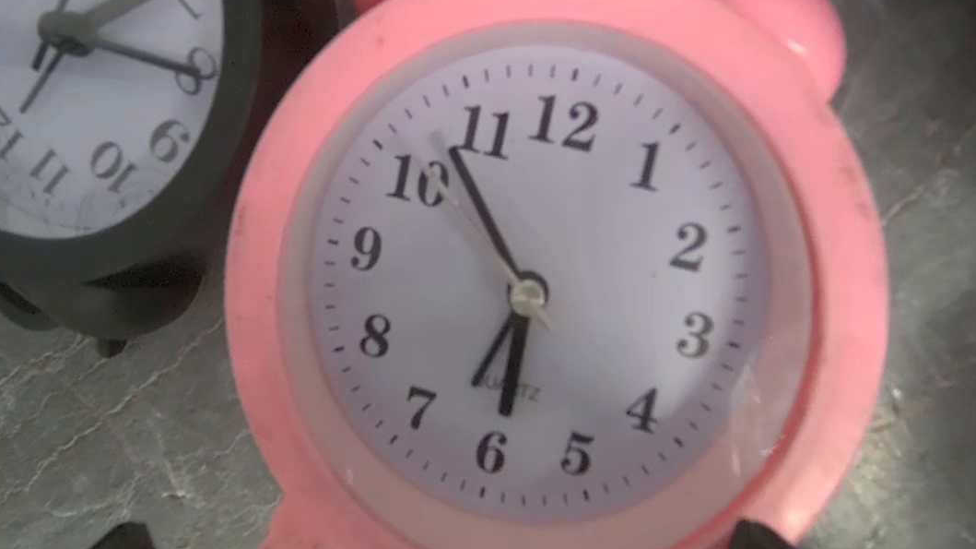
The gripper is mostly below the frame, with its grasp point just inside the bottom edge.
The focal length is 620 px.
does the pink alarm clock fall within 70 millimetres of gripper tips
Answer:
yes
